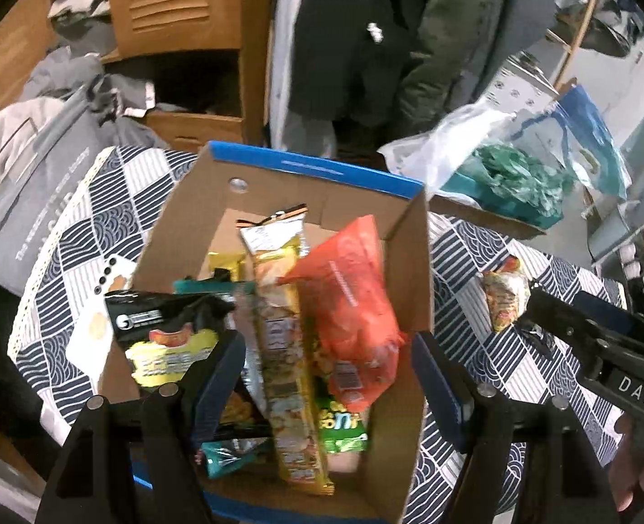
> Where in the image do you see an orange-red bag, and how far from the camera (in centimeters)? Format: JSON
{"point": [355, 290], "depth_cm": 19.9}
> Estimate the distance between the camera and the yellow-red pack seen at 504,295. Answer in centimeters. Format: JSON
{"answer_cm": 29.2}
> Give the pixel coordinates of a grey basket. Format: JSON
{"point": null}
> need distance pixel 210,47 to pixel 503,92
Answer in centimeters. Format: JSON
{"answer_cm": 70.8}
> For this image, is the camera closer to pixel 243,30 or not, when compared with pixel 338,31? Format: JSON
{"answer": false}
